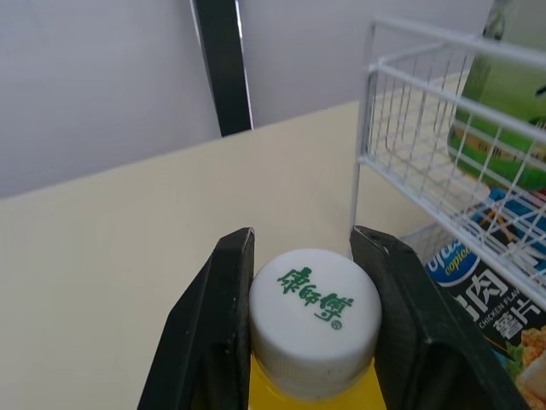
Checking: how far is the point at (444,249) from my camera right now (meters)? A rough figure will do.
0.24 meters from the camera.

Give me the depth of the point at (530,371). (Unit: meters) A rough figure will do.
Estimated at 0.18 meters.

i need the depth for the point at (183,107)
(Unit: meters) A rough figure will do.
About 0.64 meters from the camera.

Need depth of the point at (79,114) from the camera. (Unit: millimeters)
About 568 millimeters from the camera.

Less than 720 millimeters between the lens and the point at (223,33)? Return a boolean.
true

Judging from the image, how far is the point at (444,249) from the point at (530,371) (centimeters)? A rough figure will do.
Around 8 centimeters, point to point.

